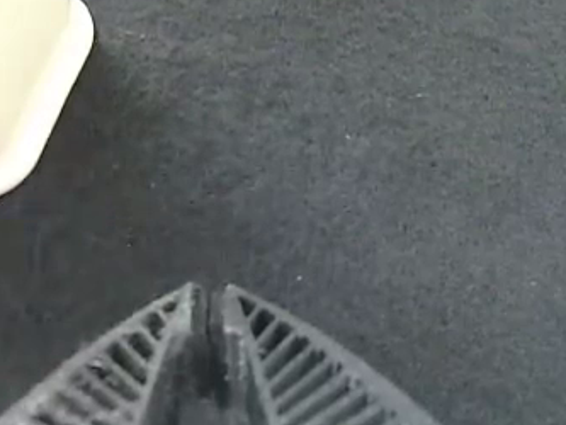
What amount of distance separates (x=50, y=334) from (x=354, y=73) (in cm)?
10.0

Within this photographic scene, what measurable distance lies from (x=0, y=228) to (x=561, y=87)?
0.479 ft

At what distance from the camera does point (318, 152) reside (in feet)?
0.632

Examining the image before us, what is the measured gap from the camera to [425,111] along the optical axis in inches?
7.84

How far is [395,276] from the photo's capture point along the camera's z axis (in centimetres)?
18.0

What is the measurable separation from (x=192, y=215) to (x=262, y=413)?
0.281ft

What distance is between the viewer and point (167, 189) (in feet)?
0.612

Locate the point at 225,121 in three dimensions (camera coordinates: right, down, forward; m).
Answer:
(-0.015, -0.023, 0.195)

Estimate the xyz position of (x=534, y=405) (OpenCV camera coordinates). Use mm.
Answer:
(53, 41, 169)

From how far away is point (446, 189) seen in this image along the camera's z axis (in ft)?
0.623

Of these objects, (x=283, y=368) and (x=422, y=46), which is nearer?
(x=283, y=368)

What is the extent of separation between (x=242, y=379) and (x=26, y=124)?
0.333 ft

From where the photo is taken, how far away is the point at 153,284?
176 mm

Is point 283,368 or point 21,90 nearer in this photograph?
point 283,368

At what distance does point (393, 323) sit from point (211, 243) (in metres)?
0.045

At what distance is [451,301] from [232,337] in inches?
2.87

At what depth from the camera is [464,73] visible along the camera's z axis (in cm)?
20.4

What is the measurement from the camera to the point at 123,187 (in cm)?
18.6

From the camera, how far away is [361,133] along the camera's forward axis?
0.641 ft

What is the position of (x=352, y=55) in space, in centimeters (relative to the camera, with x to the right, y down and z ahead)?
(1.9, -4.2, 20.6)
